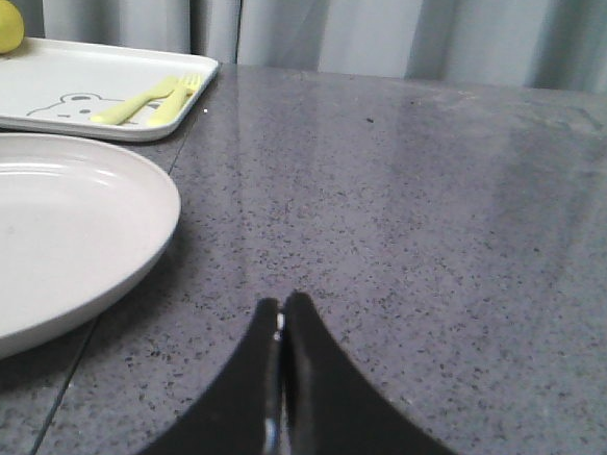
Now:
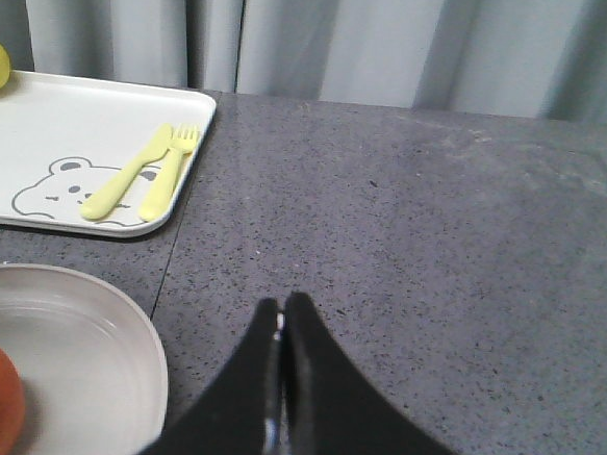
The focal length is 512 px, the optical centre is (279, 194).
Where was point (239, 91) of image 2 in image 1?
[240, 62]
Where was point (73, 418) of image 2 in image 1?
[86, 245]
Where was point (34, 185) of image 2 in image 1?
[47, 108]
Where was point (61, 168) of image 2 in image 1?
[72, 99]
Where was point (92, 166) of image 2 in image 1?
[101, 98]
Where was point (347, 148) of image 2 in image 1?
[343, 98]
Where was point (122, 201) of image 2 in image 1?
[130, 119]
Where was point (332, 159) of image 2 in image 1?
[329, 104]
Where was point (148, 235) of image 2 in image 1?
[155, 142]
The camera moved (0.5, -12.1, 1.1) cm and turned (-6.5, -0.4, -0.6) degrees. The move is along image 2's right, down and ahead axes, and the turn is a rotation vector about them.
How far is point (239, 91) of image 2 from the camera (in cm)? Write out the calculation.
Match in image 1: (240, 62)
Lens distortion: small
With the camera's turn undone = (240, 62) rotated by (6.5, 0.4, 0.6) degrees = (244, -2)
Parallax in y = -2 - 91 = -93 px
Pixels from centre = -2 - 194 = -196 px
Depth = (focal length * move down - pixels from centre * move ahead) / parallax = (512 * (-12.1) - (-196) * 1.1) / (-93) = (-6195.2 - (-215.6)) / (-93) = -5979.6 / (-93) = 64.3 cm
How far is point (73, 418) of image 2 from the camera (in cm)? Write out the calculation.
Match in image 1: (86, 245)
Lens distortion: small
With the camera's turn undone = (86, 245) rotated by (6.5, 0.4, 0.6) degrees = (91, 185)
Parallax in y = 185 - 418 = -233 px
Pixels from centre = 185 - 194 = -9 px
Depth = (focal length * move down - pixels from centre * move ahead) / parallax = (512 * (-12.1) - (-9) * 1.1) / (-233) = (-6195.2 - (-9.9)) / (-233) = -6185.3 / (-233) = 26.5 cm
